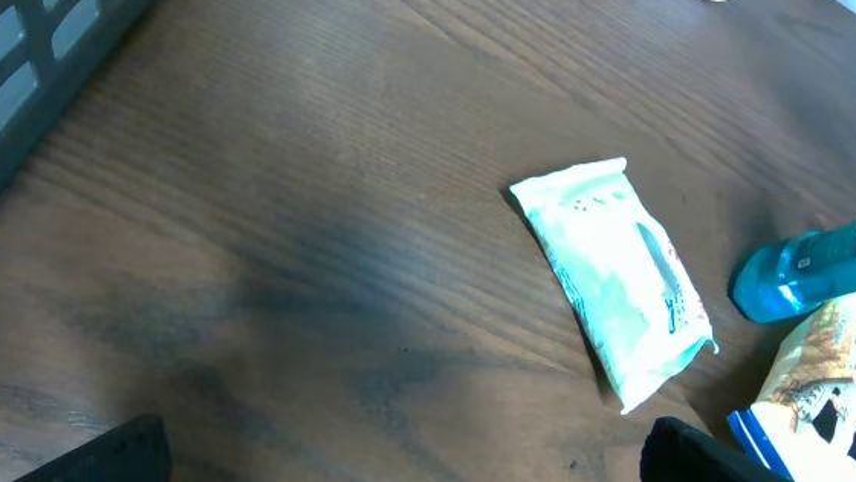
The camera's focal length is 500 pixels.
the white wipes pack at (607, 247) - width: 2.3 in.
